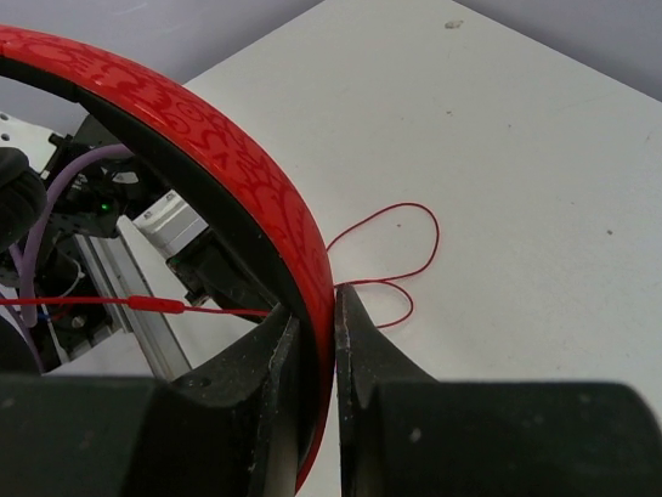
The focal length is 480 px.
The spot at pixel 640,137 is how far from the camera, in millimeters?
I'd say 603 millimetres.
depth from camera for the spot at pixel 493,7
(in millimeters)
791 millimetres, roughly.
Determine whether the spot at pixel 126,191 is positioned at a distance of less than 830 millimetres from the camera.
yes
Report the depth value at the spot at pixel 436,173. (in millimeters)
That's 646 millimetres.
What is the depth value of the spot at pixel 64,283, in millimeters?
Its depth is about 635 millimetres.
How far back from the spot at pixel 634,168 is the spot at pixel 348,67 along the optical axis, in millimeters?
Roughly 233 millimetres.
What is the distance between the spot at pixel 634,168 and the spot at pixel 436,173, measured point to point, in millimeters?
247 millimetres or so.
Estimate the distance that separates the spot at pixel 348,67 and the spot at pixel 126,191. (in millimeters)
Best guess: 529 millimetres.
